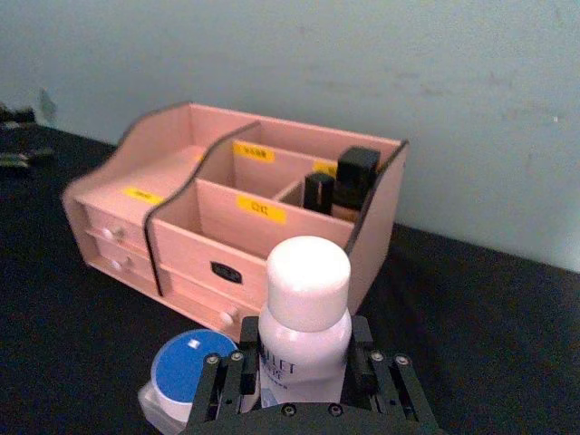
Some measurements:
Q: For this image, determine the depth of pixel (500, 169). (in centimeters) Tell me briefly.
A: Along the camera's viewing axis, pixel (500, 169) is 39.0cm out.
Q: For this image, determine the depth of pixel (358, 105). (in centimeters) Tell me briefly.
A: Along the camera's viewing axis, pixel (358, 105) is 43.7cm out.
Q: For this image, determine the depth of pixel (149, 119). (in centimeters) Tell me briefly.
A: Along the camera's viewing axis, pixel (149, 119) is 40.2cm out.
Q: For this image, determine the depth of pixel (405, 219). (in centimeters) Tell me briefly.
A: Along the camera's viewing axis, pixel (405, 219) is 47.4cm out.
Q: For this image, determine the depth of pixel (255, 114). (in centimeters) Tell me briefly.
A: Along the camera's viewing axis, pixel (255, 114) is 51.7cm out.
